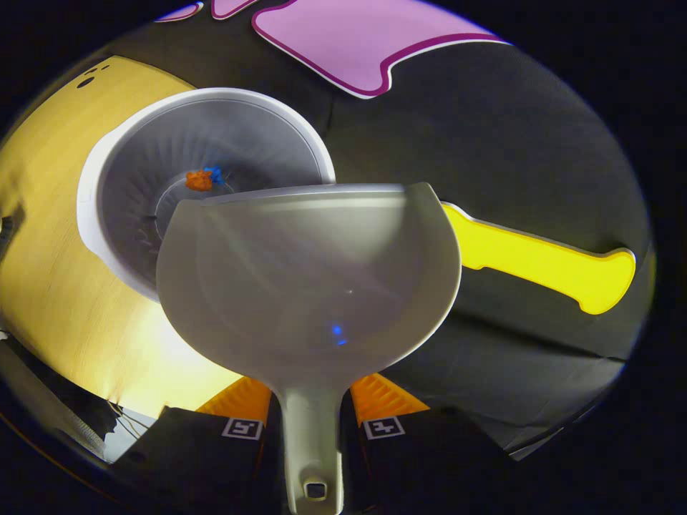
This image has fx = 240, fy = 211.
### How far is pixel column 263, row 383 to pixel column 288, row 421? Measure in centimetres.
2.9 centimetres.

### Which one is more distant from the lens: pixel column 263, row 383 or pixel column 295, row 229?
Pixel column 295, row 229.

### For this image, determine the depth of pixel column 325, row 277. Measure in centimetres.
17.1 centimetres.

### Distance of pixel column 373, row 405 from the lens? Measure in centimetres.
8.5 centimetres.

